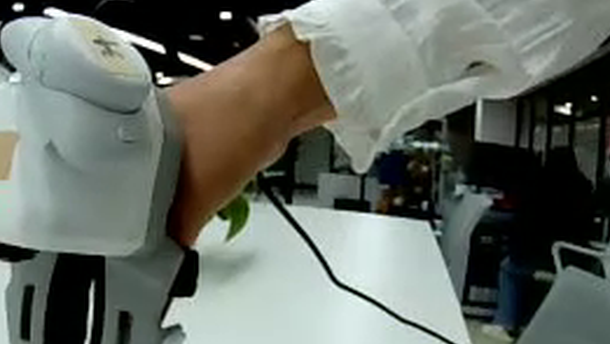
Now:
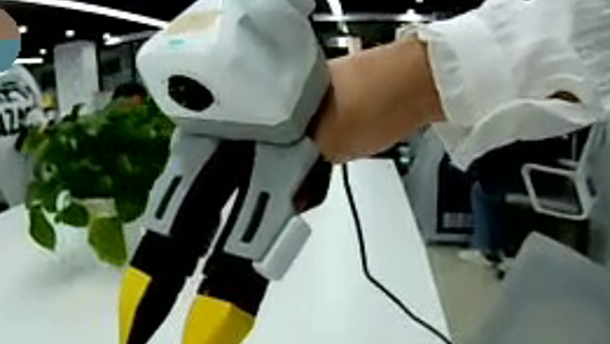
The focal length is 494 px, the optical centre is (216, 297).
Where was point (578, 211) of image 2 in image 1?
hidden
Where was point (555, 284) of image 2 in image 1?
[584, 308]
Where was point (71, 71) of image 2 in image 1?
hidden
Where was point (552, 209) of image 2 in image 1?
hidden
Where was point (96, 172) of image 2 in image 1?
hidden
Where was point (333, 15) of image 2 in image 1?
hidden
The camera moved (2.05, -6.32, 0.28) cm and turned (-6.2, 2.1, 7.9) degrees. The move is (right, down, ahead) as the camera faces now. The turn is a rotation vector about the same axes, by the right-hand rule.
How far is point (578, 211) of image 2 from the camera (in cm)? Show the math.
Same point in image 1: hidden, so can't triangulate
Depth by eye ≈ 192.2 cm
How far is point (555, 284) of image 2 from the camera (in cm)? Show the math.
Same point in image 1: (584, 308)
Lens distortion: too large to triangulate
Depth by eye ≈ 37.2 cm
